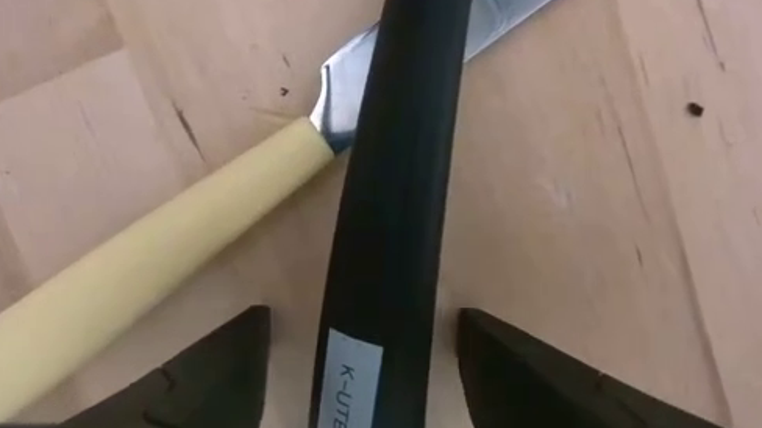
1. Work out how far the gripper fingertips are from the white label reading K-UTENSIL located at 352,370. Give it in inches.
Looks like 1.2 in.
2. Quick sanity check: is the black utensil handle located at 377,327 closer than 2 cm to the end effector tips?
no
